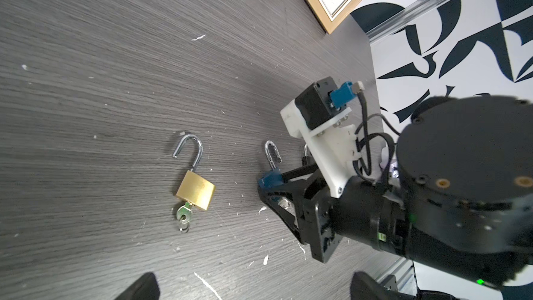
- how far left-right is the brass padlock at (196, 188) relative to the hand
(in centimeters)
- The side-to-side move that centers the gripper on the brass padlock at (196, 188) is 5.4 centimeters to the left.
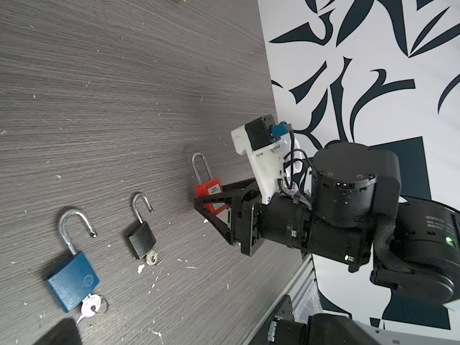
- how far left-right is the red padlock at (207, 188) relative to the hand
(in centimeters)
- The side-to-side move that centers the gripper on the red padlock at (207, 188) is 1.1 centimeters to the right.
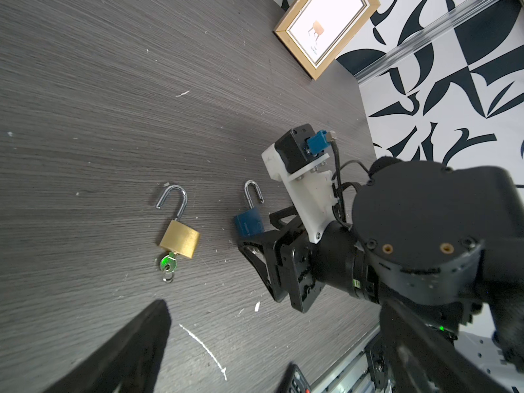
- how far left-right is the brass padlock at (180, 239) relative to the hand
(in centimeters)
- The side-to-side move that centers the gripper on the brass padlock at (180, 239) is 9.2 centimeters to the left.
